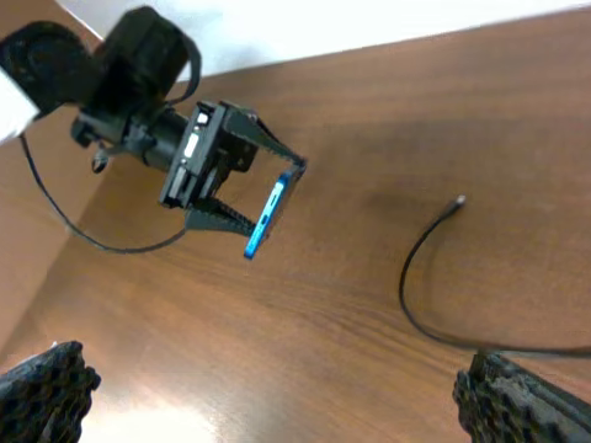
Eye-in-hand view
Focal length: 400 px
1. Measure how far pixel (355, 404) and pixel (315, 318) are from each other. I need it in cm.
10.0cm
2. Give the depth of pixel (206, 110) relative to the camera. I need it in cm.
34.3cm
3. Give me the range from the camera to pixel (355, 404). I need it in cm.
37.9cm
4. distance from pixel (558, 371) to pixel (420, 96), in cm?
34.5cm
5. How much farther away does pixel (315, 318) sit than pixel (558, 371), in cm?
13.9cm
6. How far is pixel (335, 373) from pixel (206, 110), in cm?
28.3cm
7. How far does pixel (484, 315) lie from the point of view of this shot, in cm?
35.4cm
